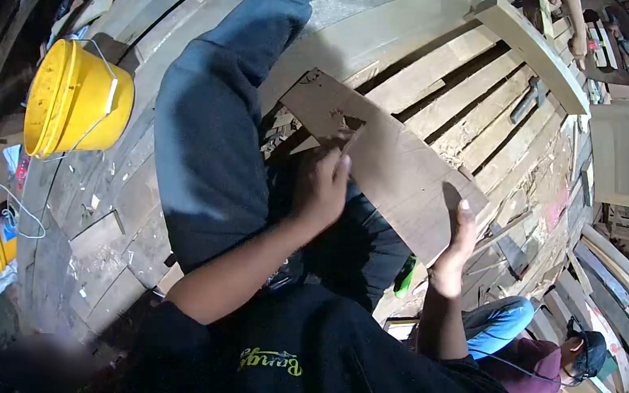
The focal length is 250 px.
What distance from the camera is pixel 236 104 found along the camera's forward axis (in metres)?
0.298

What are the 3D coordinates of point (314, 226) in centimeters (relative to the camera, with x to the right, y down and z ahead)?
(0.0, 4.1, 33.7)

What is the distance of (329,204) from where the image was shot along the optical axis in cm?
33.8

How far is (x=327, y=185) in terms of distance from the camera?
0.340 meters

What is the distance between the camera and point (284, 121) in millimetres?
638

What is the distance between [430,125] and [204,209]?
54.7 cm

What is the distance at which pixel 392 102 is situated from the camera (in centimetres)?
54.6

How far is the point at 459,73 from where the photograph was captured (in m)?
0.617

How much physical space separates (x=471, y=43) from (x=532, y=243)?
98.4cm

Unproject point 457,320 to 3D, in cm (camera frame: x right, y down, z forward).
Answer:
(20.8, 18.4, 28.7)

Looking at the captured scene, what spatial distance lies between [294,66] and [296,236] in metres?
0.427

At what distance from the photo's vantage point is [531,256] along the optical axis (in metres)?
0.868

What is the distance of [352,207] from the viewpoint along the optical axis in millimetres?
454

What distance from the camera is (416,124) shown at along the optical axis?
0.554 m

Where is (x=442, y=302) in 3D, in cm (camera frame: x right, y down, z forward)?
(18.3, 15.3, 29.8)
